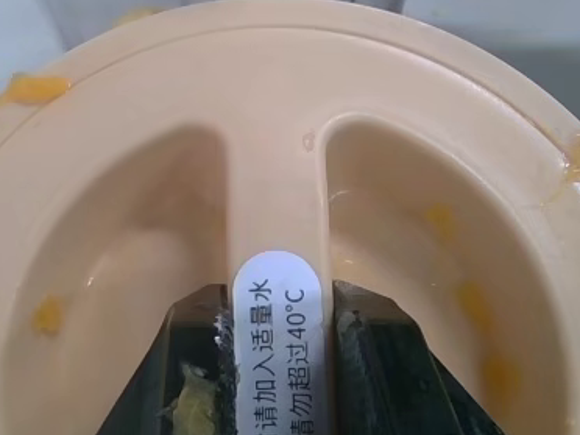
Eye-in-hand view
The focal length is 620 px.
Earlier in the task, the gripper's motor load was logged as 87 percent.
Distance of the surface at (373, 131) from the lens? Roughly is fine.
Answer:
The distance from the camera to the surface at (373, 131) is 11 centimeters.
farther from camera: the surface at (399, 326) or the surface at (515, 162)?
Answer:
For the surface at (399, 326) versus the surface at (515, 162), the deeper object is the surface at (515, 162).
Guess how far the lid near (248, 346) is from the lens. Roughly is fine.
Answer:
The distance between the lens and the lid near (248, 346) is 9 centimeters.
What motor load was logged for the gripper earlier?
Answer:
The gripper's motor load was logged as 87 percent.
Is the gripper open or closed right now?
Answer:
Closed around the beige bar.
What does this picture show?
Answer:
It shows dark gripper fingers on either side of the labelled central bar of a round beige plastic object dotted with orange bits.
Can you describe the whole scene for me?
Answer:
A round, beige plastic object with two deep recesses fills most of the view, and a bar runs between the recesses with a white label printed in Chinese. Two dark gripper fingers sit on either side of the bar at the bottom. Orange bits are scattered in the recesses and around the rim, and a pale grey surface shows at the top.
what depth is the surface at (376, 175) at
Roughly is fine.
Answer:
The z-distance from the camera to the surface at (376, 175) is 12 centimeters.
